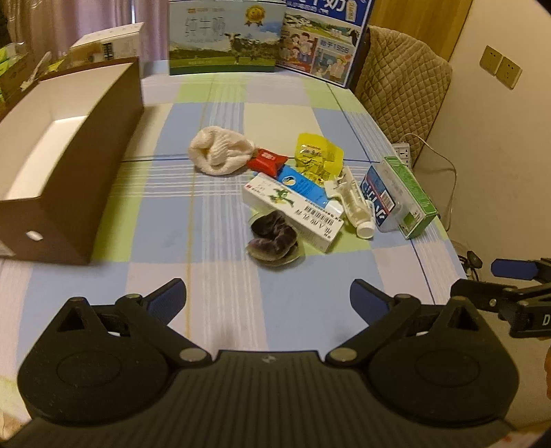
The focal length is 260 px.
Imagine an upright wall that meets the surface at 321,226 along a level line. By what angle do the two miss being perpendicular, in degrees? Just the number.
1

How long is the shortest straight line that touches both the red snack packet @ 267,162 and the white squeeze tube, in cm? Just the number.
6

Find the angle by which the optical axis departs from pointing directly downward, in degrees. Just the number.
37

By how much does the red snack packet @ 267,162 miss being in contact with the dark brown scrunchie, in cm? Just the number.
7

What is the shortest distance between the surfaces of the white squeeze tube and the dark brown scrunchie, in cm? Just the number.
7

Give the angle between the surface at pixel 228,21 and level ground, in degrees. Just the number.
89

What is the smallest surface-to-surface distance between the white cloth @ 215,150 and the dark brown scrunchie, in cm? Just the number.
10

